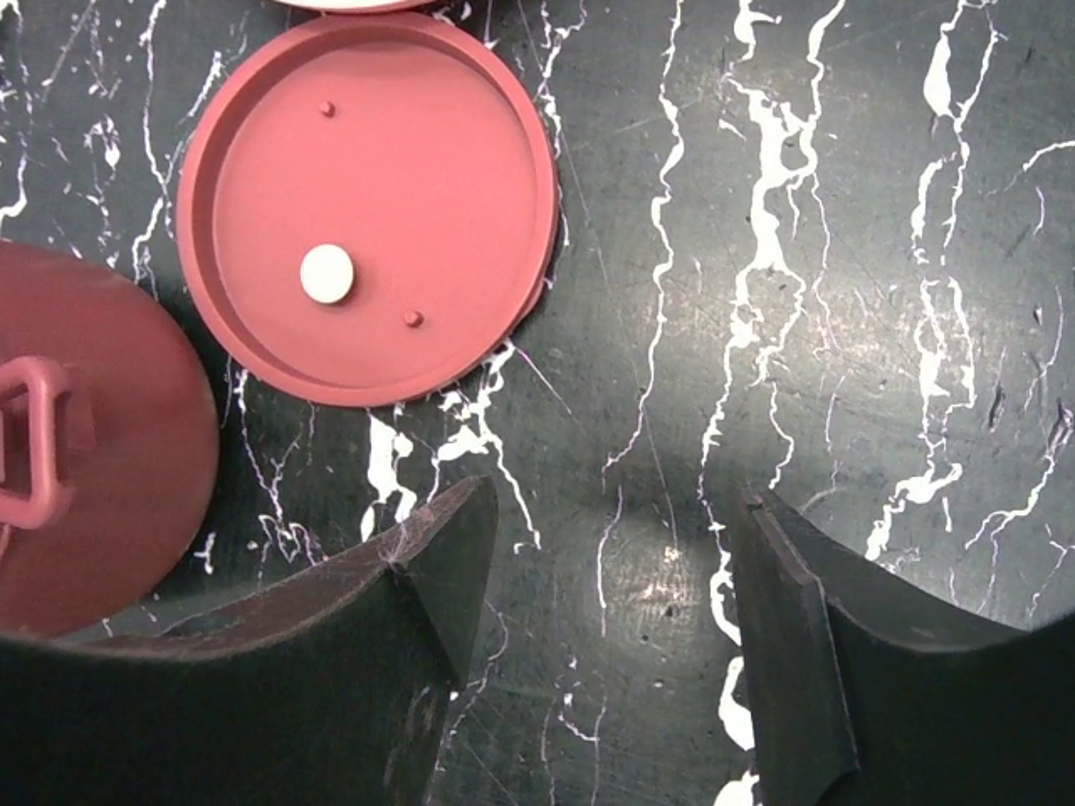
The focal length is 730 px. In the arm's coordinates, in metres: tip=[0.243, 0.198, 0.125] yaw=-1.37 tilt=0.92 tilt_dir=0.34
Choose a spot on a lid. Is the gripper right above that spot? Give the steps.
Lid: at (368, 192)
Where the gripper would land: (673, 470)
Error right in the image ≈ -0.113 m
Error up in the image ≈ 0.105 m
Image right, in the arm's axes = (cos(yaw), sin(yaw)) = (cos(-1.37), sin(-1.37)) = (0.199, -0.980)
Image up, in the arm's axes = (-sin(yaw), cos(yaw)) = (0.980, 0.199)
Move = error right × image right + error up × image up = -0.113 × (0.199, -0.980) + 0.105 × (0.980, 0.199) = (0.080, 0.132) m
Goal = tip + move = (0.243, 0.198) + (0.080, 0.132) = (0.323, 0.330) m
Length of the move = √(0.080² + 0.132²) = 0.154 m
Lined up (within 0.02 m)? 0.154 ≥ 0.02, so no
